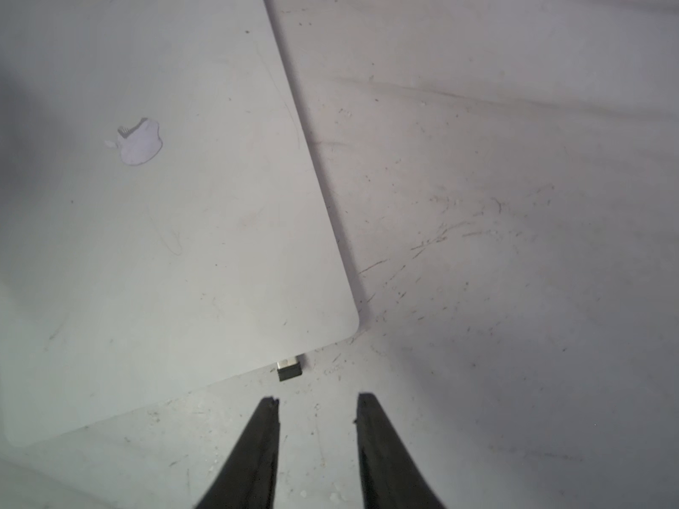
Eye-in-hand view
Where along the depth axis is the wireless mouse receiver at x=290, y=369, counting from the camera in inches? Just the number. 6.7
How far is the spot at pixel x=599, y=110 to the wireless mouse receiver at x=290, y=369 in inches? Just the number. 10.8
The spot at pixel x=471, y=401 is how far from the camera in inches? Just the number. 7.3
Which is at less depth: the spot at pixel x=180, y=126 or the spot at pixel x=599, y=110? spot at pixel x=180, y=126
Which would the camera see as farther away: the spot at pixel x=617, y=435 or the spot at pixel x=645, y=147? spot at pixel x=645, y=147
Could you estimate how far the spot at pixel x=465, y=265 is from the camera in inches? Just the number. 7.7
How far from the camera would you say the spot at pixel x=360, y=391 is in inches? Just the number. 7.1
